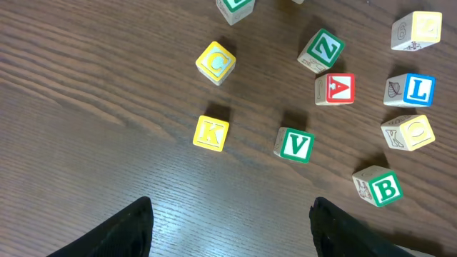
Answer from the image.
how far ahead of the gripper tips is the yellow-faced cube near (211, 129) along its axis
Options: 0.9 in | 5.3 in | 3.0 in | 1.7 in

5.3 in

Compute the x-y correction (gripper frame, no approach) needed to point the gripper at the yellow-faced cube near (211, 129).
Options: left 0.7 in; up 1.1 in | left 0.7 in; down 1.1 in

left 0.7 in; down 1.1 in

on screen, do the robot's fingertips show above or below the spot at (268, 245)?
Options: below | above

above

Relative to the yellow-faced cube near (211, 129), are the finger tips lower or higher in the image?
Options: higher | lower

lower

